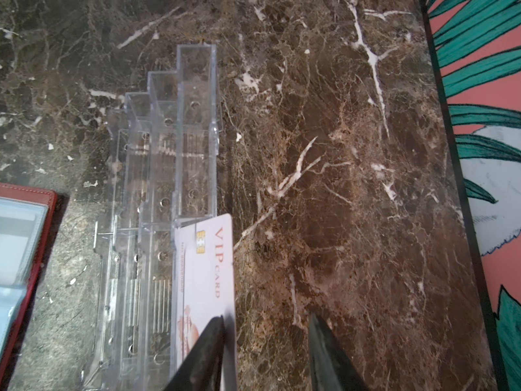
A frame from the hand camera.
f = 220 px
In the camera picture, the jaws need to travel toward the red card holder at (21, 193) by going up.
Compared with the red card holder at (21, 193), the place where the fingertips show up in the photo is lower.
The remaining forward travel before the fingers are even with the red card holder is 10.5 centimetres.
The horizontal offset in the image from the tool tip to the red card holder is 21.0 centimetres to the left.
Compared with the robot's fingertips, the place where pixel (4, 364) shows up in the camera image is lower.
